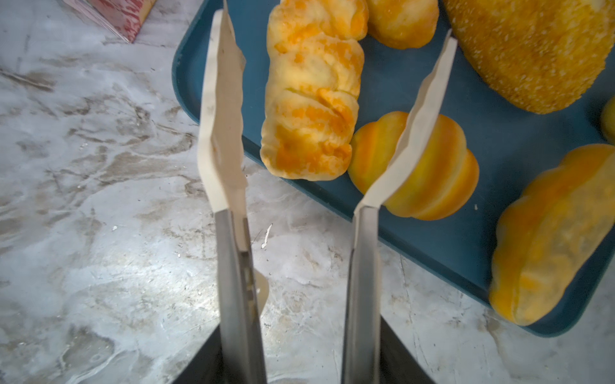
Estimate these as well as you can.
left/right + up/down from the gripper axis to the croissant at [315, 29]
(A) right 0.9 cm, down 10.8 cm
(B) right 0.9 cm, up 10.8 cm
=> B
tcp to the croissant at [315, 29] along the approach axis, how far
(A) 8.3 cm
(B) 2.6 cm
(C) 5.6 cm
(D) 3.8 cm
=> A
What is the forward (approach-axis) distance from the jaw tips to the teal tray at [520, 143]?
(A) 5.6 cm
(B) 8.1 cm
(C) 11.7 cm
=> C
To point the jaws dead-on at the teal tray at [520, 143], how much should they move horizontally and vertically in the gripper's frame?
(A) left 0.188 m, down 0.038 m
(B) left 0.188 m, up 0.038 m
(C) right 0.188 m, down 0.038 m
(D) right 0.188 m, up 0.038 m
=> D
